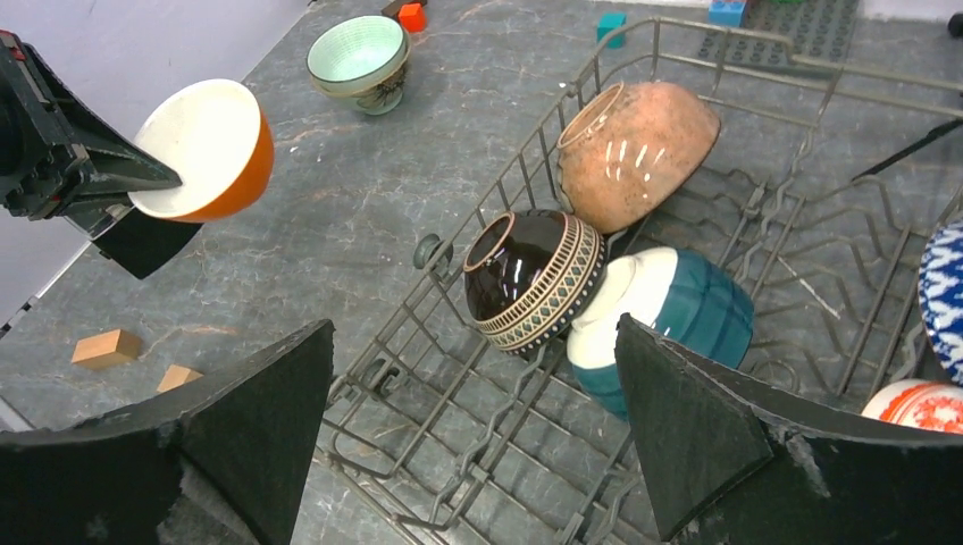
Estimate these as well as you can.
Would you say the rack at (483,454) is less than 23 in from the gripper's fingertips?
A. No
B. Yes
B
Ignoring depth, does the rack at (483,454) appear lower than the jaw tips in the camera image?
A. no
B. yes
B
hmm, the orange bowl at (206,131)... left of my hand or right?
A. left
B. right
A
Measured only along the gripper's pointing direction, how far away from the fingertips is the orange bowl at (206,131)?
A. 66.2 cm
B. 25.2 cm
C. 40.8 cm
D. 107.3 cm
B
